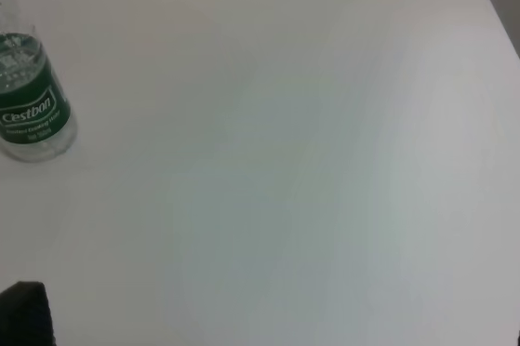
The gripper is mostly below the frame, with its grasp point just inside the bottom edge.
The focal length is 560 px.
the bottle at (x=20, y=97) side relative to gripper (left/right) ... left
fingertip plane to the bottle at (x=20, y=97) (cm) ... 18.5
